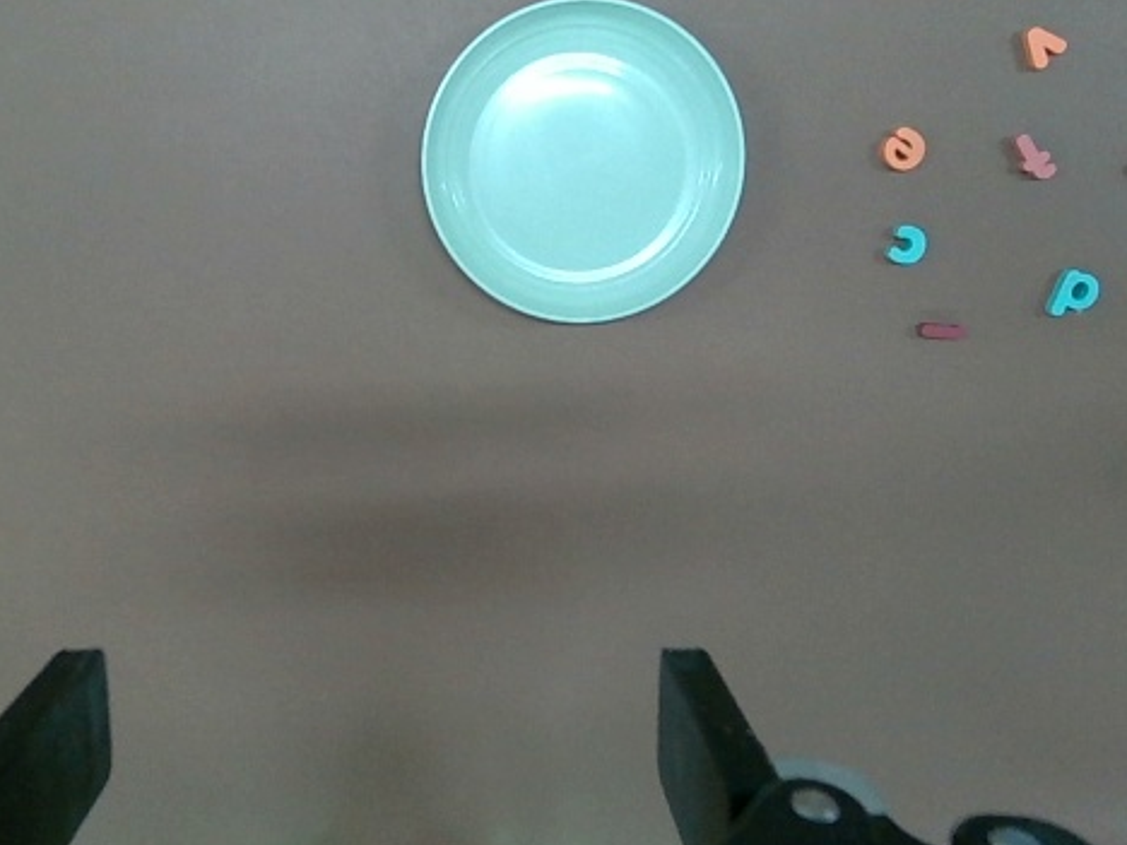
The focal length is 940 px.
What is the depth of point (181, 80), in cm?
58.7
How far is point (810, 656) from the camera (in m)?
0.643
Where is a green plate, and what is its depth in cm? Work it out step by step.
Position in the image: (586, 126)
Edges: (422, 158), (742, 158)
Span in pixels = 742 − 422 = 320 px
True span ≈ 19.6 cm
Distance from the camera = focal length × true span / span in pixels = 940 × 19.6 / 320 = 57.6 cm
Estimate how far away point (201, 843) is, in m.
0.672
